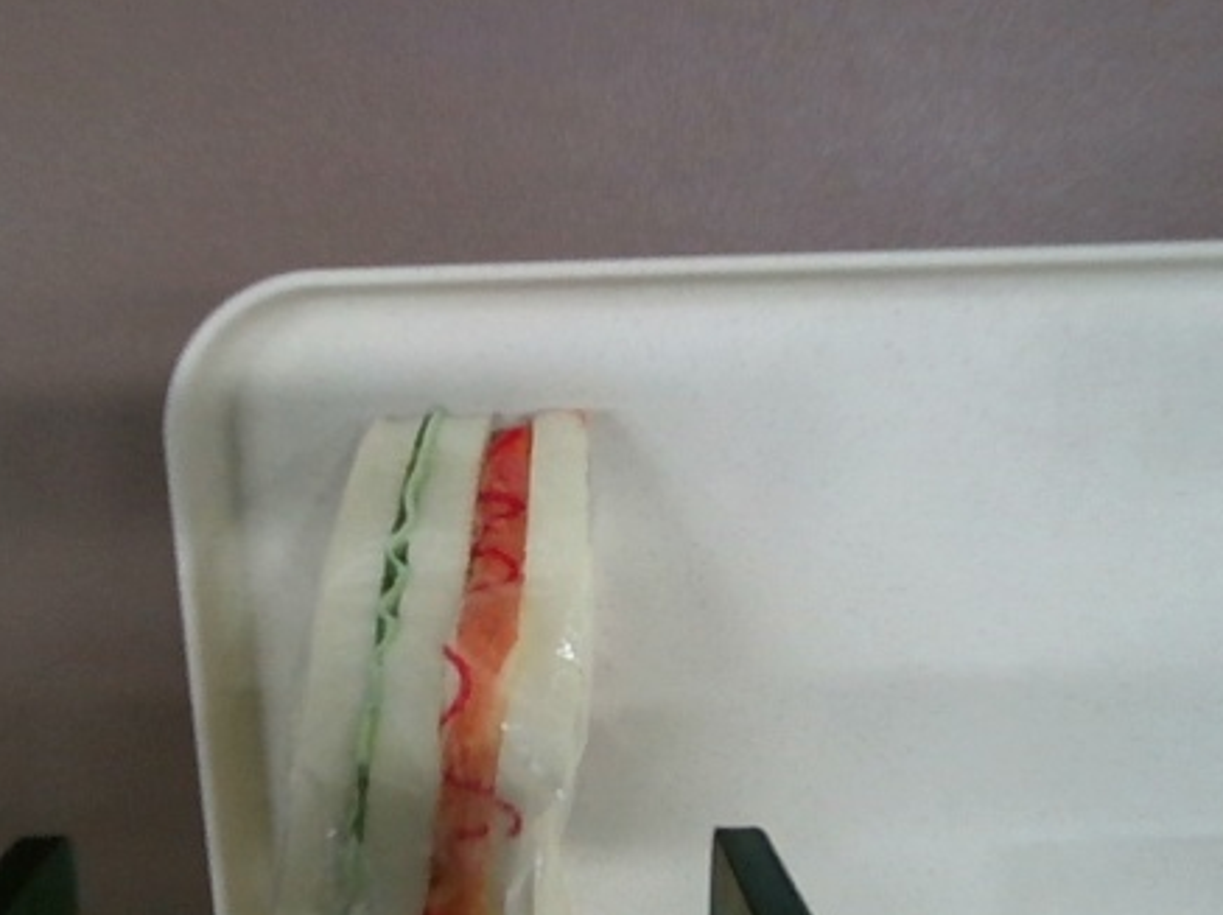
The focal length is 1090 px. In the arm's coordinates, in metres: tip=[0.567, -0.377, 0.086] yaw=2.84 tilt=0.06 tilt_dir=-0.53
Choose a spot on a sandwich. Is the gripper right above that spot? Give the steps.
Sandwich: at (443, 784)
Going straight down, the gripper lands at: (465, 796)
Error right in the image ≈ -0.004 m
Error up in the image ≈ 0.002 m
Image right, in the arm's axes = (cos(yaw), sin(yaw)) = (cos(2.84), sin(2.84)) = (-0.955, 0.297)
Image up, in the arm's axes = (-sin(yaw), cos(yaw)) = (-0.297, -0.955)
Move = error right * image right + error up * image up = -0.004 * (-0.955, 0.297) + 0.002 * (-0.297, -0.955) = (0.003, -0.003) m
New position = tip + move = (0.567, -0.377) + (0.003, -0.003) = (0.570, -0.380) m
Distance to move = sqrt(0.003^2 + (-0.003)^2) = 0.004 m
Lined up (within 0.02 m)? 0.004 < 0.02, so yes
